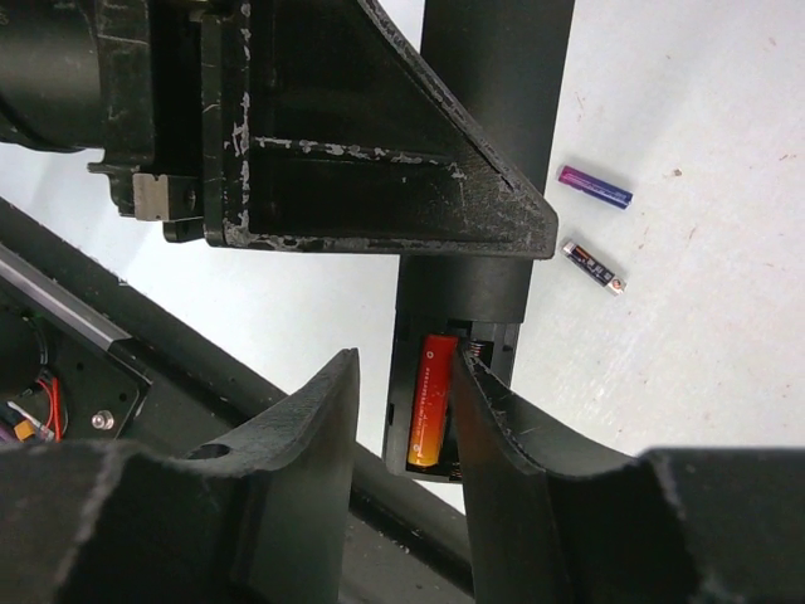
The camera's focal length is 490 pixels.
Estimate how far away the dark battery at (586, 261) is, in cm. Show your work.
Physical span ≈ 4.4 cm
Opposite edges: (564, 243), (622, 291)
Apparent span = sqrt((622 - 564)^2 + (291 - 243)^2) = 75 px
Distance from the camera = focal length * physical span / apparent span = 490 * 4.4 / 75 = 28.7 cm
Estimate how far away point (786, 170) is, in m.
0.275
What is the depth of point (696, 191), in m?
0.284
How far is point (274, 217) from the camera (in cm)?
11.9
